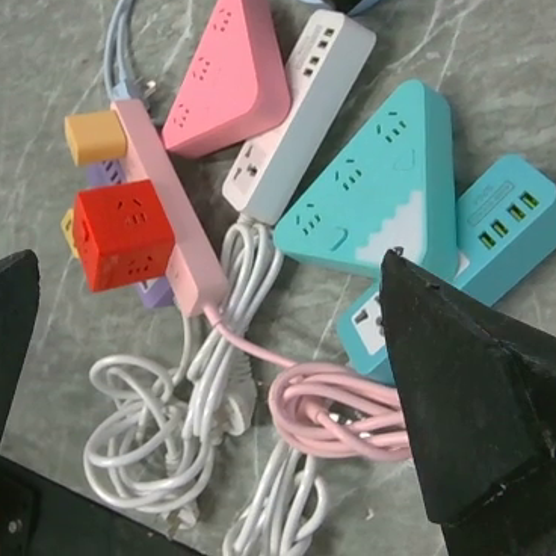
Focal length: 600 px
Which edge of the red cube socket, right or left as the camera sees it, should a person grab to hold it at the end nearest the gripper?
Right
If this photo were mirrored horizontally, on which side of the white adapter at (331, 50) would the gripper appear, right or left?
Right
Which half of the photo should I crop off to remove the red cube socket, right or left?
Left
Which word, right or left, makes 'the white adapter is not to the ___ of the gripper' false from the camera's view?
Right
